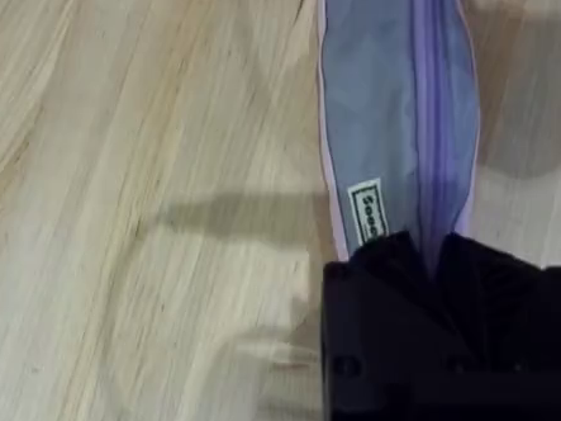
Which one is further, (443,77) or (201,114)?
(201,114)

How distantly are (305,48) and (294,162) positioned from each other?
2.85 inches

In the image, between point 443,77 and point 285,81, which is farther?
point 285,81

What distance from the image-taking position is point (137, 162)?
290 mm

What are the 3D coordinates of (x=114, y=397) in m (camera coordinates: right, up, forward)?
(-0.097, -0.109, 0.278)

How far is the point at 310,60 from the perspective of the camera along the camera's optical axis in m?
0.286

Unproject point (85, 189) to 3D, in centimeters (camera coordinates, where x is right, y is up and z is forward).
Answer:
(-11.9, 1.3, 29.1)

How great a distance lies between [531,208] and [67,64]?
0.299 metres

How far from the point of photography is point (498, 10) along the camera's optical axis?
27.9 centimetres

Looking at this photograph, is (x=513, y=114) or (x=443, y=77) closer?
(x=443, y=77)

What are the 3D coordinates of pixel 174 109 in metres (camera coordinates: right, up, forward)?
(-0.065, 0.062, 0.291)

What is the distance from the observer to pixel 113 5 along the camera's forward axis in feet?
0.988

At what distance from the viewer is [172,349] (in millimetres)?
278

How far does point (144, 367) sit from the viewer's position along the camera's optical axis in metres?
0.278

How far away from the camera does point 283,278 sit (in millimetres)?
276

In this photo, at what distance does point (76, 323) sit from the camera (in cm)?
28.4

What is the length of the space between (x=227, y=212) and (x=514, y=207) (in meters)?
0.173

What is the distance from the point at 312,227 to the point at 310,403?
0.103 metres

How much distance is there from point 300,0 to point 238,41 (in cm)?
4.7

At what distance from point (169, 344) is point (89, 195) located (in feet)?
0.335

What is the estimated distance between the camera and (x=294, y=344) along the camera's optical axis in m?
0.272
